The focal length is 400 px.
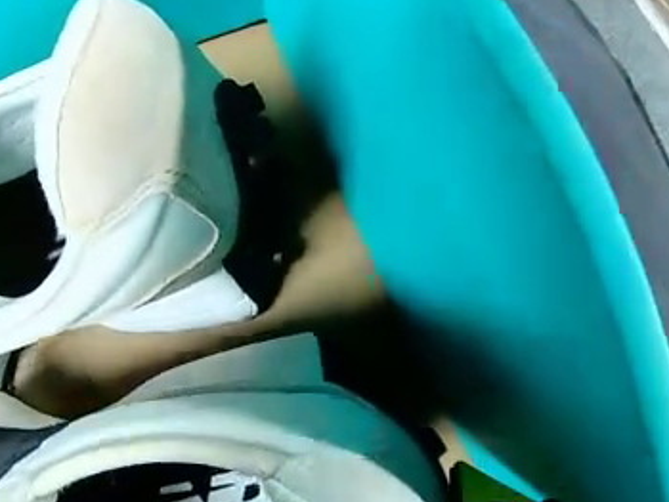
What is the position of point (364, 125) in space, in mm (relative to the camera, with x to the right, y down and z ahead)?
(7, -37, 113)

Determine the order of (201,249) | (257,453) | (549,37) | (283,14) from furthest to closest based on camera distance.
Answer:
(549,37) > (283,14) > (201,249) > (257,453)

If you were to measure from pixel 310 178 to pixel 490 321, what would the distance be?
0.378ft

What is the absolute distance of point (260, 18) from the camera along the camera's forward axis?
0.19 meters

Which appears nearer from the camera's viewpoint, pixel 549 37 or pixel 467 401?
pixel 467 401

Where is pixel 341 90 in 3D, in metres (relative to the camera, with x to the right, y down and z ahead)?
(0.000, -0.050, 0.119)

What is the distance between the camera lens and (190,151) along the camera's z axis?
83 millimetres

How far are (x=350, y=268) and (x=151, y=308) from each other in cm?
8.3

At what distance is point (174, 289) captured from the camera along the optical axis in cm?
12.4

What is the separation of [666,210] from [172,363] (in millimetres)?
292

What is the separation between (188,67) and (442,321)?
9.8 cm

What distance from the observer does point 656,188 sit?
0.634ft

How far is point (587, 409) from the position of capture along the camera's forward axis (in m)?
0.06

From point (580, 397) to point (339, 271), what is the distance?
0.12m

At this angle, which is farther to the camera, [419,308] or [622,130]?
[622,130]

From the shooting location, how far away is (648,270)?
0.18m

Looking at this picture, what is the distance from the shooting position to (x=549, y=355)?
0.06 metres

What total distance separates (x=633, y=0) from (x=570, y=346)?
0.37m

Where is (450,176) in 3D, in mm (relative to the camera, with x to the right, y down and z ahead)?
(22, -15, 75)

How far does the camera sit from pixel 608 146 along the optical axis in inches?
7.73

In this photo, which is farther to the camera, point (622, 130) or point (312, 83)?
point (622, 130)

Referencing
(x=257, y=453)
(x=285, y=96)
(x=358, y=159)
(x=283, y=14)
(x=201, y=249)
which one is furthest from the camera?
(x=285, y=96)

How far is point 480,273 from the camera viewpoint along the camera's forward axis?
0.08 metres
